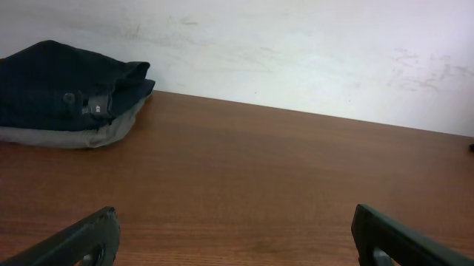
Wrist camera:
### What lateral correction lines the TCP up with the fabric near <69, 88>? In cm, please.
26.1 cm left or so.

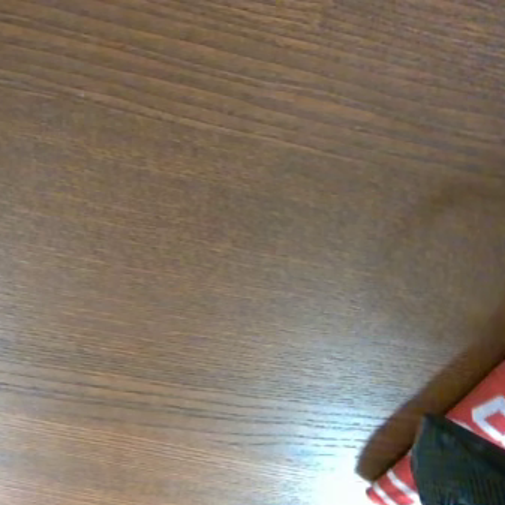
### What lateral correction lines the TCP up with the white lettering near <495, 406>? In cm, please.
16.2 cm right or so.

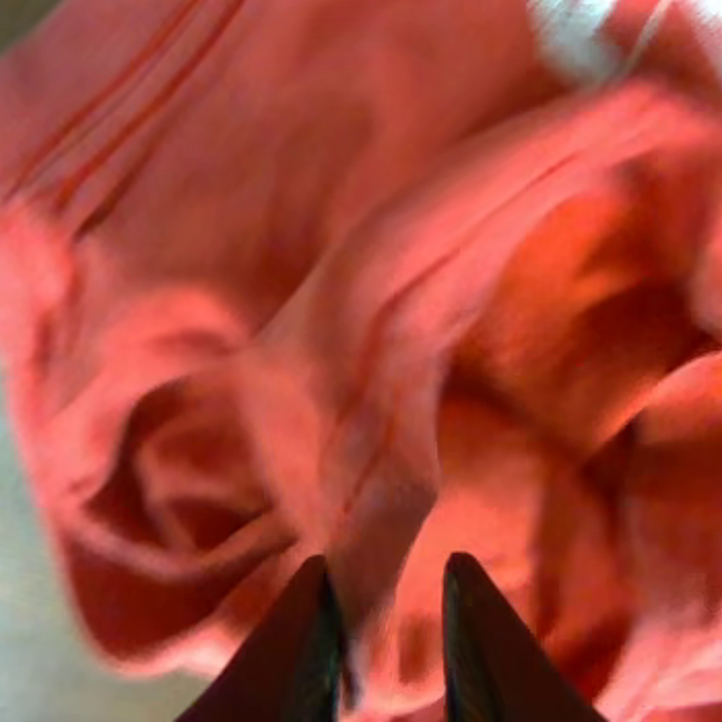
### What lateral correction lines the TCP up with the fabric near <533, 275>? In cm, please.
2.8 cm right or so.

